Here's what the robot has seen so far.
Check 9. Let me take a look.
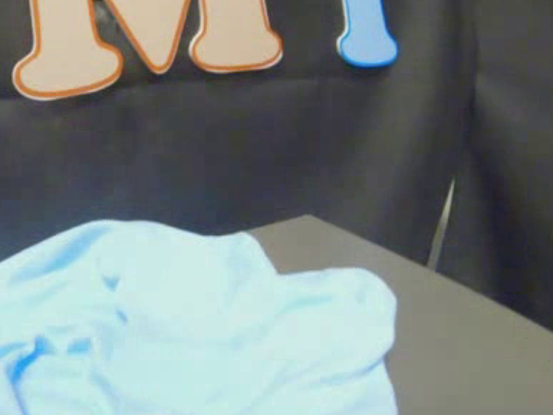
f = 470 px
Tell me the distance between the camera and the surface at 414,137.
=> approximately 78.6 centimeters
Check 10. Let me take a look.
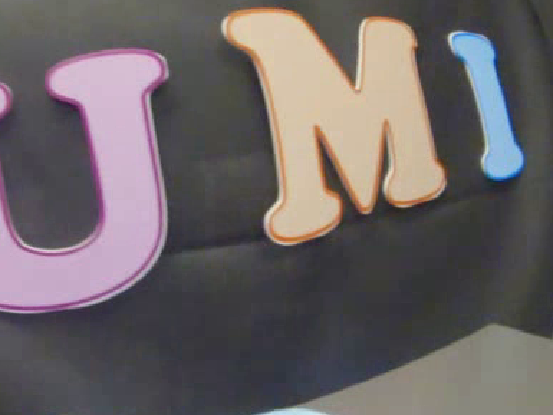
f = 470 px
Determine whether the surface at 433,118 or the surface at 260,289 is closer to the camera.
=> the surface at 260,289
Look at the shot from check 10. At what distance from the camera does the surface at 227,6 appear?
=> approximately 51.7 centimeters
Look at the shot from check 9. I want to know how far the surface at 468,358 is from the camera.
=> approximately 24.1 centimeters
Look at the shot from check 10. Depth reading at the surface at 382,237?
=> approximately 62.0 centimeters
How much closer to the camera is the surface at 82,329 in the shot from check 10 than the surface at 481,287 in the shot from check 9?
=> 64.4 centimeters
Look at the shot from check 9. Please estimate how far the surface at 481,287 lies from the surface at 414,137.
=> approximately 55.2 centimeters
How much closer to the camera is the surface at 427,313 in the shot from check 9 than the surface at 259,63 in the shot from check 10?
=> 22.9 centimeters
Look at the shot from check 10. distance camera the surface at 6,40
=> approximately 40.7 centimeters
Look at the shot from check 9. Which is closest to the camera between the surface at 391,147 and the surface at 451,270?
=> the surface at 391,147
